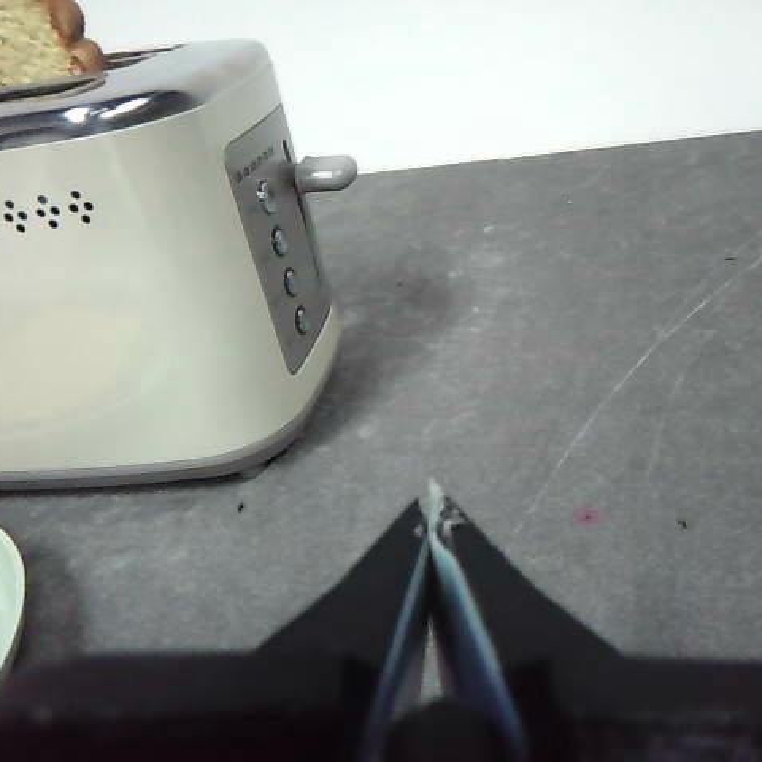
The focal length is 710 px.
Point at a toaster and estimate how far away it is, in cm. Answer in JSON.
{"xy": [126, 324], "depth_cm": 29.7}
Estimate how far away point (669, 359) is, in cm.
39.0
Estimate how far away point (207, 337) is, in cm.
30.6
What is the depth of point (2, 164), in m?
0.261
